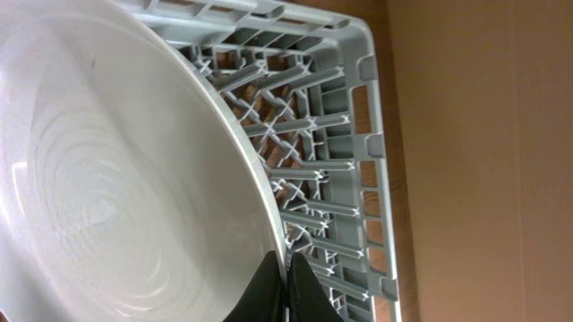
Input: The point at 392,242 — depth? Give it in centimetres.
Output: It's about 36.5cm away.
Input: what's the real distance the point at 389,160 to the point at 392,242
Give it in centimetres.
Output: roughly 21.9cm
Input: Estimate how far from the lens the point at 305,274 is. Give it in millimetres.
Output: Roughly 75mm.
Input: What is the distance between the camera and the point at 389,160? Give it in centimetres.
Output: I'd estimate 54.7cm.
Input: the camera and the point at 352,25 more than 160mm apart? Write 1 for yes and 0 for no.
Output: 1
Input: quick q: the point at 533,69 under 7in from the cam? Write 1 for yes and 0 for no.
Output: 0
